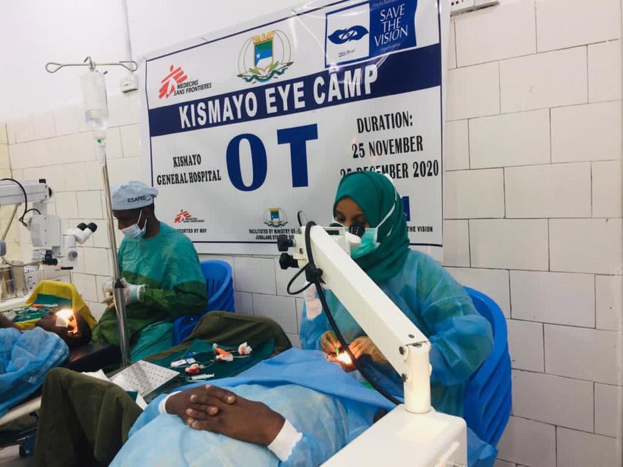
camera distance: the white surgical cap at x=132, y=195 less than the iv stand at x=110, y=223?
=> no
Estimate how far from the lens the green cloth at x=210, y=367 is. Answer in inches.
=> approx. 99.6in
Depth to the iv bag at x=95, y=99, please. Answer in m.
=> approx. 2.500m
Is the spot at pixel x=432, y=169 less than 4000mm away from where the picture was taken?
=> yes
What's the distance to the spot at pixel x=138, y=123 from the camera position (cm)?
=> approx. 368.8cm
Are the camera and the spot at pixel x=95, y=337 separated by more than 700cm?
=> no
